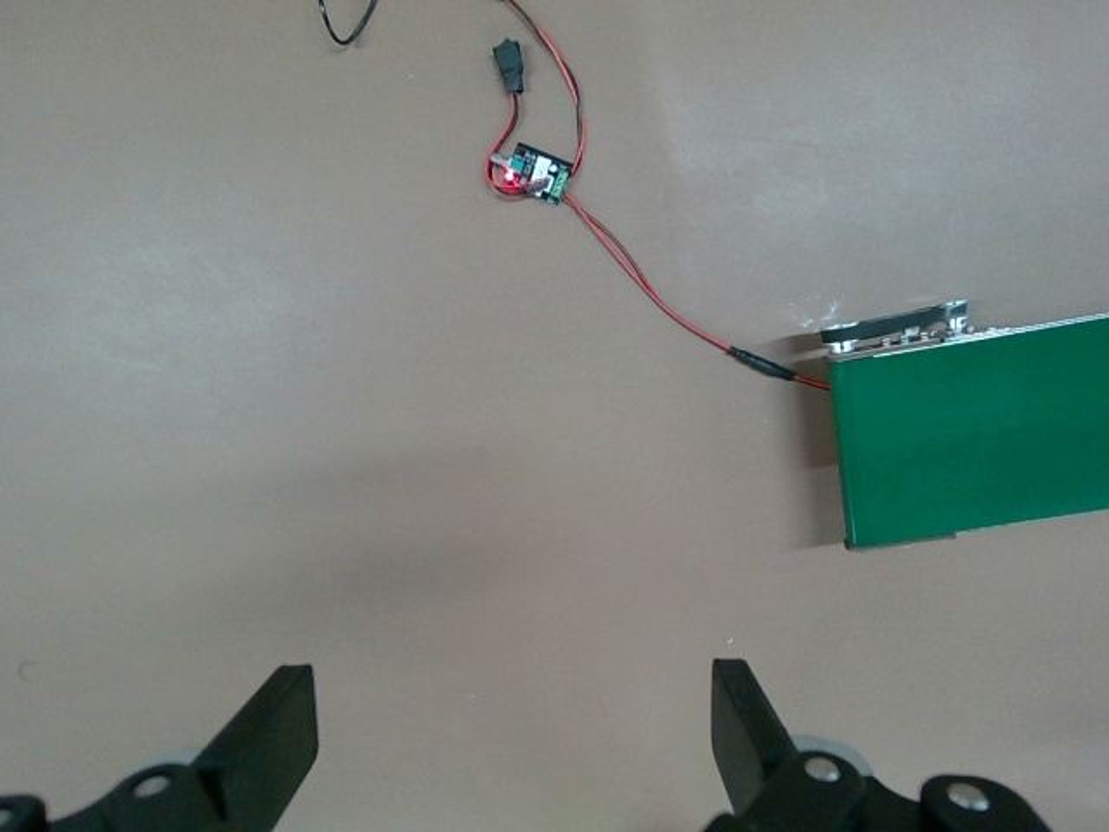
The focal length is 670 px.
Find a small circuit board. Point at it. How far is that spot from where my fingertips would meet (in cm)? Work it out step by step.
Where the fingertips would meet: pixel (517, 677), depth ≈ 16.4 cm
Small circuit board: pixel (529, 163), depth ≈ 54.3 cm
Ahead = object depth - fingertip depth = 54.3 - 16.4 = 37.9 cm
Right of the fingertips ≈ -1.4 cm
Down from the fingertips ≈ -27.3 cm
Distance = √(ahead² + right² + down²) = √(37.9² + (-1.4)² + (-27.3)²) = 46.7 cm
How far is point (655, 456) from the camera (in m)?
0.591
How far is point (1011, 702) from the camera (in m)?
0.619
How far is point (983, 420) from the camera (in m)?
0.504
